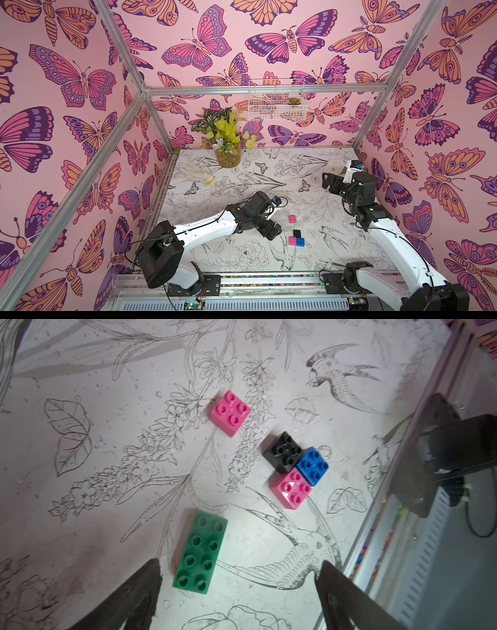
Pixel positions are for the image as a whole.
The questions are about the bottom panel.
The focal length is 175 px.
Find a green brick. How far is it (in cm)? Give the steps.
Position in the image: (200, 551)
Endpoints: (184, 547), (217, 557)
Size in pixels = sqrt((217 - 184)^2 + (557 - 547)^2) = 34 px
True size ≈ 3.2 cm
Distance = focal length * true size / size in pixels = 175 * 3.2 / 34 = 16.5 cm
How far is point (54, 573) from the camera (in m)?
0.144
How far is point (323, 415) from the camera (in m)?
0.240
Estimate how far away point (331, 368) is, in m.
0.254
